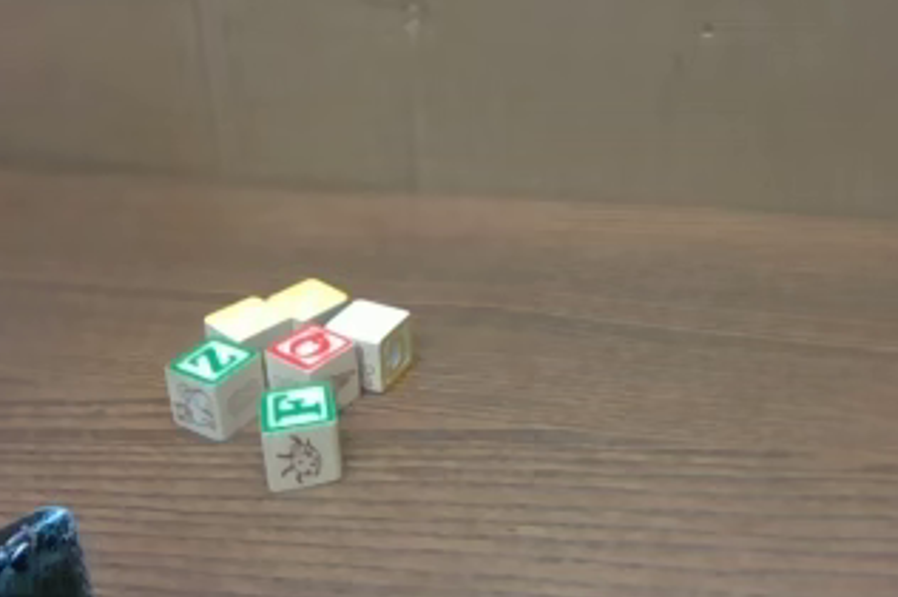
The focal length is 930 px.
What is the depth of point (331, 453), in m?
0.37
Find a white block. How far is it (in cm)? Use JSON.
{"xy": [214, 373], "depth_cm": 39.5}
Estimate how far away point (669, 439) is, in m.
0.40
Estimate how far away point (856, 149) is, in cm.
59.2
